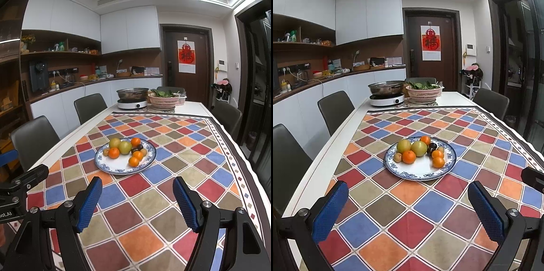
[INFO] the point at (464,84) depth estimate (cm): 227.2
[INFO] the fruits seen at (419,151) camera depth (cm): 42.4
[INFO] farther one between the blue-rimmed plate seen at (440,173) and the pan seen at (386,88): pan
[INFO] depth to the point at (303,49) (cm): 120.7
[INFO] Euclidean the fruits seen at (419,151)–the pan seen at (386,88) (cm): 59.8
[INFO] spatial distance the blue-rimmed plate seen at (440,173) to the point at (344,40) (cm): 218.2
